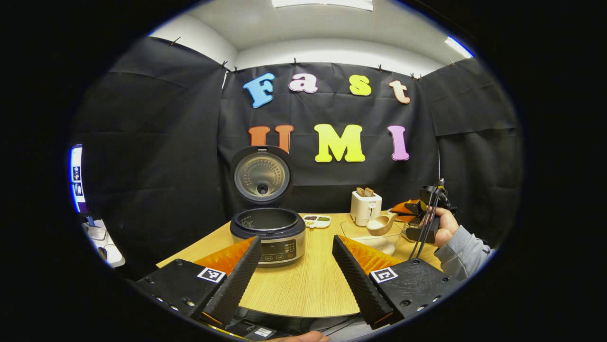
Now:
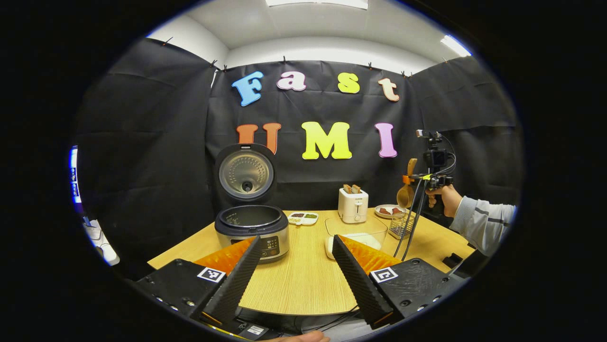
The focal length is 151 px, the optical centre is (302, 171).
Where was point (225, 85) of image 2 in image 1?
[237, 87]
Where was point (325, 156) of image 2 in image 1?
[338, 158]
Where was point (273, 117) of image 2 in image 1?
[285, 119]
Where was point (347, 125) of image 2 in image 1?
[359, 128]
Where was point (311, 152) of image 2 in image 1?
[324, 154]
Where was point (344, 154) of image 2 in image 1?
[357, 157]
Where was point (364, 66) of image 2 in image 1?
[374, 68]
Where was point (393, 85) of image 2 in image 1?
[404, 87]
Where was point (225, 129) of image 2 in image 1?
[238, 131]
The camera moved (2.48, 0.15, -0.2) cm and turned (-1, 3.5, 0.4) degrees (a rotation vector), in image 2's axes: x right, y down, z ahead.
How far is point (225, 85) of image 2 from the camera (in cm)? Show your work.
Same point in image 1: (237, 87)
Lens distortion: too large to triangulate
Depth ~ 94.3 cm
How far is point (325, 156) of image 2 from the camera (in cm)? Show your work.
Same point in image 1: (338, 158)
Lens distortion: small
Corrected for the turn = (338, 158) rotated by (1, -3.5, -0.4) degrees = (328, 155)
Shift in x = 328 - 325 = 3 px, too small to triangulate
Depth ~ 96.4 cm
